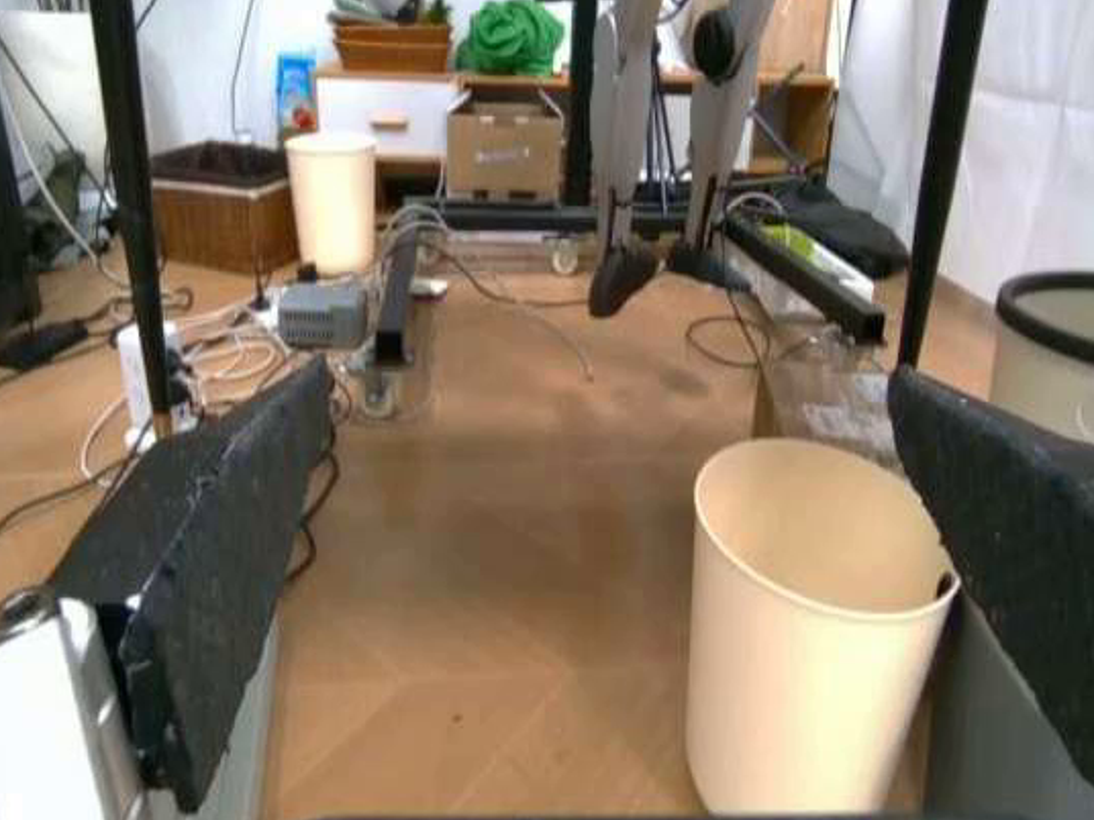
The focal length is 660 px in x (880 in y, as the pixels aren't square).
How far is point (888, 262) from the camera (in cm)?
198.1
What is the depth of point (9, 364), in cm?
132.4
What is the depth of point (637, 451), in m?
1.190
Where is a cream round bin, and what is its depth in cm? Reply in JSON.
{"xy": [823, 574], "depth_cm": 69.0}
